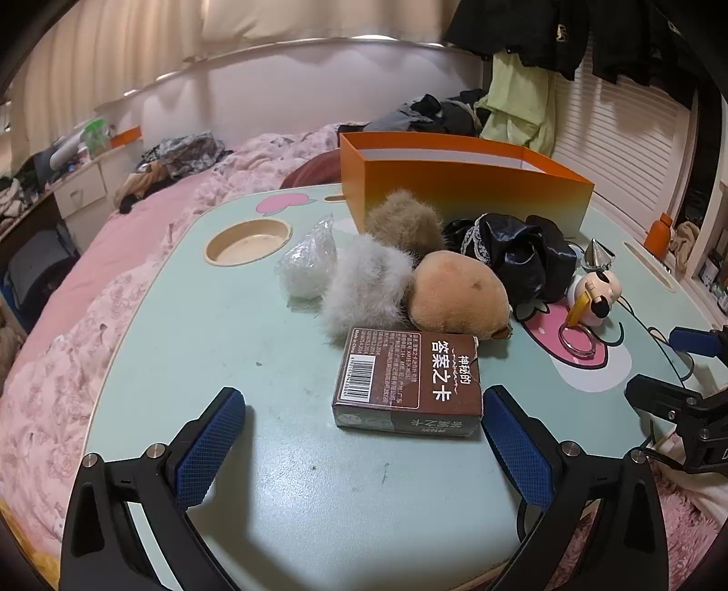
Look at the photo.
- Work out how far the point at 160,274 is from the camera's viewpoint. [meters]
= 0.20
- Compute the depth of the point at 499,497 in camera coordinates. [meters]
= 0.09
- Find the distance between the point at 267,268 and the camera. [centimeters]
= 19
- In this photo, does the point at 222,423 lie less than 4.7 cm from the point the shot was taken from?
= no
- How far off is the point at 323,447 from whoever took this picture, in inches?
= 4
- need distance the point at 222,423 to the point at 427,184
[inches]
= 8
